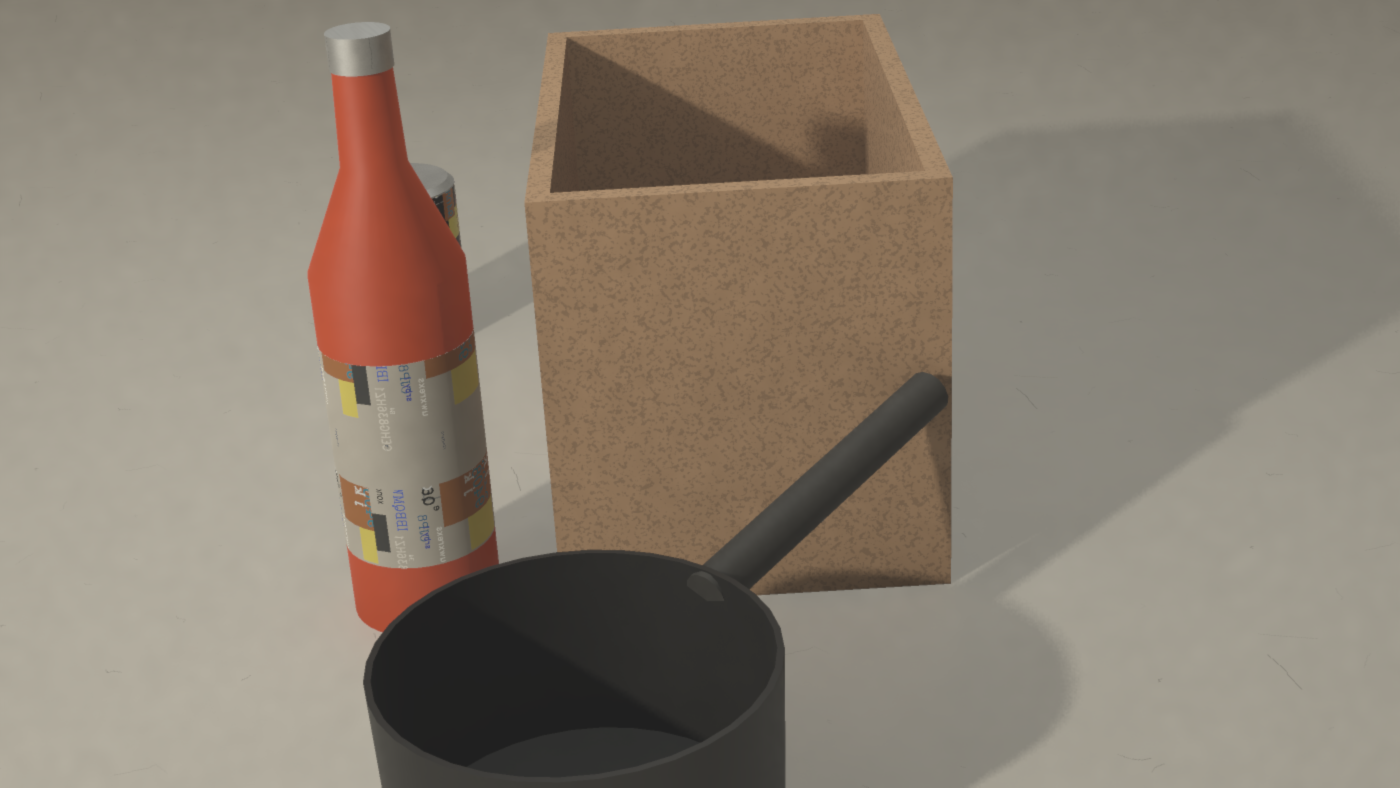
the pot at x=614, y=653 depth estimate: 89.6 centimeters
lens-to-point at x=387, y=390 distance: 94.1 centimeters
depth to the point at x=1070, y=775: 86.9 centimeters
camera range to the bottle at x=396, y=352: 93.3 centimeters
